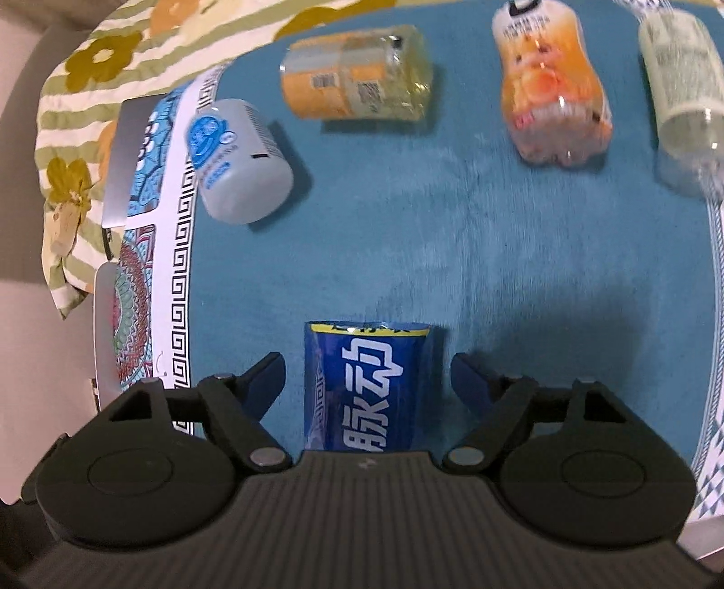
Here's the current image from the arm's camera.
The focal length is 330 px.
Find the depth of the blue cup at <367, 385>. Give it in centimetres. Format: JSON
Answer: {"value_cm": 14}
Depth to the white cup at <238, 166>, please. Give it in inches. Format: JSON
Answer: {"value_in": 7}
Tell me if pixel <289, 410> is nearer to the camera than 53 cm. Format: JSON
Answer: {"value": true}
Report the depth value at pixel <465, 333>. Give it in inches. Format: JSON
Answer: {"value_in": 7}
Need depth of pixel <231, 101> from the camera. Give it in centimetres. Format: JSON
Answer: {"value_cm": 20}
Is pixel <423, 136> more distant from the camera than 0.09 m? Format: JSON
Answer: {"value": true}
